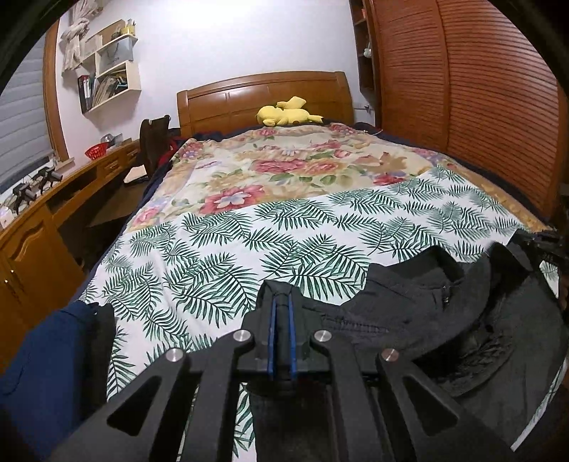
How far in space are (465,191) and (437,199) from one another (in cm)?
13.2

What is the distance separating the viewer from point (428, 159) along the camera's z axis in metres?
0.717

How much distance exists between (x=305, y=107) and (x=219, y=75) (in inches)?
31.36

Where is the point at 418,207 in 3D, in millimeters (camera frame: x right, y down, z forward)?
(381, -83, 524)

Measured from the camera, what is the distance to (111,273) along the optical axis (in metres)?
0.425

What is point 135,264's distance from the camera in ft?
1.467

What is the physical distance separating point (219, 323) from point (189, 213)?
0.370m

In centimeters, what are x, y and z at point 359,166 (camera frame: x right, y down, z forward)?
(31.0, -28.5, 81.6)

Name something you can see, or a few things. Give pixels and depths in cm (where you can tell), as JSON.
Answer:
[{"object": "floral blanket", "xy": [285, 167], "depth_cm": 90.5}, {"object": "headboard", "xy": [263, 96], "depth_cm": 151.5}, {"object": "yellow plush", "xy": [285, 114], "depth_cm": 145.8}, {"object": "red basket", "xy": [96, 151]}, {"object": "wooden desk", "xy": [43, 213]}, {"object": "palm-leaf sheet", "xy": [228, 256], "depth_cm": 44.5}]

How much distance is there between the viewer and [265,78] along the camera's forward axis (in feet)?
4.849

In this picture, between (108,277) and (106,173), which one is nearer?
(108,277)

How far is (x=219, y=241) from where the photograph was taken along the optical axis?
48.0 centimetres

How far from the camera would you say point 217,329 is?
0.296m

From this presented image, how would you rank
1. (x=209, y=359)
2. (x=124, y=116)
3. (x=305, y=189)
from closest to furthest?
1. (x=209, y=359)
2. (x=305, y=189)
3. (x=124, y=116)

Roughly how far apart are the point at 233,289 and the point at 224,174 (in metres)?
0.680

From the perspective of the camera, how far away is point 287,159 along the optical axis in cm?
100.4

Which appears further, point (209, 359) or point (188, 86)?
point (188, 86)

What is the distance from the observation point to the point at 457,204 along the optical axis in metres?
0.489
